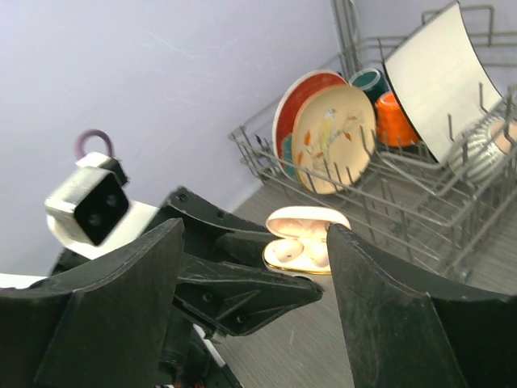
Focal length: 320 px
Operator: Quick sanity check: is the cream-white charging case near <299, 255> closer than 0.8 inches to the end effector tips?
Robot: No.
